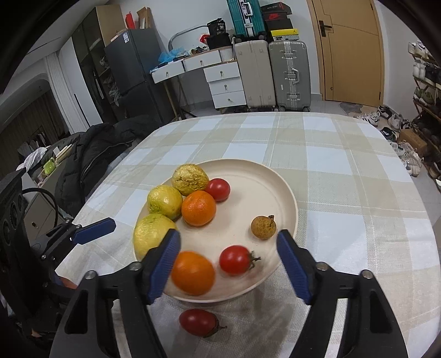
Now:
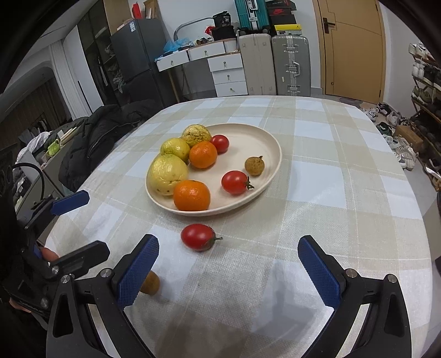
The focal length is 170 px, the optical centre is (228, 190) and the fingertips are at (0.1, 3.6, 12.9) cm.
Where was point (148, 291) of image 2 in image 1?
out of view
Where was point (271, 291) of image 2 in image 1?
out of view
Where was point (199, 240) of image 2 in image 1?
[201, 327]
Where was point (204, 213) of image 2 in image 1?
[203, 303]
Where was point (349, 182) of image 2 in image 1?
[372, 236]
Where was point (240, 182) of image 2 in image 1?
[243, 262]
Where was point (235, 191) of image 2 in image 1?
[238, 272]
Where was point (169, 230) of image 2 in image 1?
[165, 305]
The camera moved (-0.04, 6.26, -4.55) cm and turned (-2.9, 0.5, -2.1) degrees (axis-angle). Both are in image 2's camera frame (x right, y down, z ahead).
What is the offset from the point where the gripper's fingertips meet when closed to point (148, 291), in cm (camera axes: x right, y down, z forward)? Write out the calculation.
Match in image 1: out of view, so can't triangulate
Depth by eye: about 12.7 cm
Right of the camera: about -7.6 cm
Down from the camera: about 9.6 cm
Offset = (right, down, depth) - fingertips = (-7.6, 9.6, 12.7) - (0.1, 3.6, 12.9) = (-7.7, 6.0, -0.2) cm
Between the fingers? no
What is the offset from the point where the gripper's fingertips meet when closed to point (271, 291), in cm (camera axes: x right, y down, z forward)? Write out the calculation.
Match in image 1: out of view, so can't triangulate
Depth by eye: about 12.4 cm
Right of the camera: about 3.7 cm
Down from the camera: about 8.7 cm
Offset = (right, down, depth) - fingertips = (3.7, 8.7, 12.4) - (0.1, 3.6, 12.9) = (3.6, 5.1, -0.5) cm
Between the fingers? no
